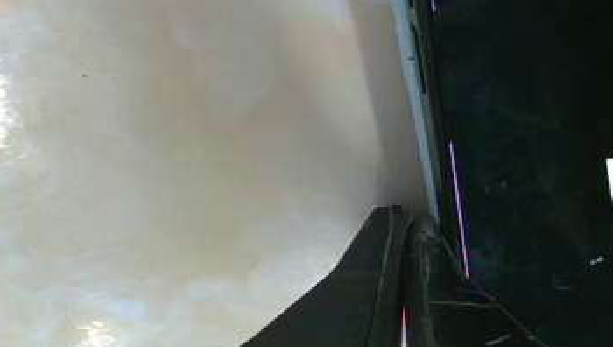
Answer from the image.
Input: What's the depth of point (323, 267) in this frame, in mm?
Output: 157 millimeters.
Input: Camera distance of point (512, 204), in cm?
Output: 13.9 centimeters.
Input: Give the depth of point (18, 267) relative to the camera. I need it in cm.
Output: 15.4 centimeters.
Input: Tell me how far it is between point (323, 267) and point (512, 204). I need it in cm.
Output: 4.1 centimeters.
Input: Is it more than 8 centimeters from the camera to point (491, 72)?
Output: Yes.
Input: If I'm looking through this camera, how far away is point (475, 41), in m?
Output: 0.125 meters.
